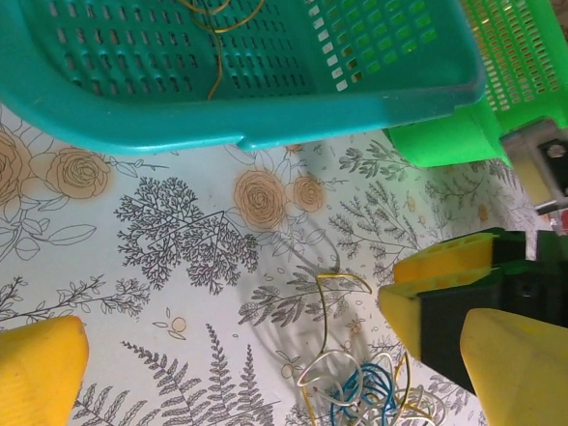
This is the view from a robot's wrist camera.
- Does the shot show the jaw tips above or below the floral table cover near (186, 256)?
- below
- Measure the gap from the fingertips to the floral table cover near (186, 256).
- ~118 mm
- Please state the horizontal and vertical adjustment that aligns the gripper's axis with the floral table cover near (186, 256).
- left: 45 mm; down: 47 mm
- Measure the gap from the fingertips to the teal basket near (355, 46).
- ~239 mm
